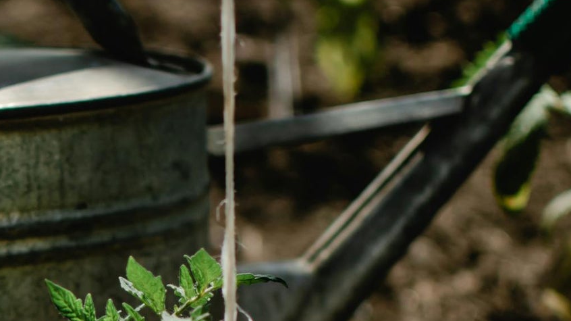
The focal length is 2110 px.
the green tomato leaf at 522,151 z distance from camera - 95 centimetres
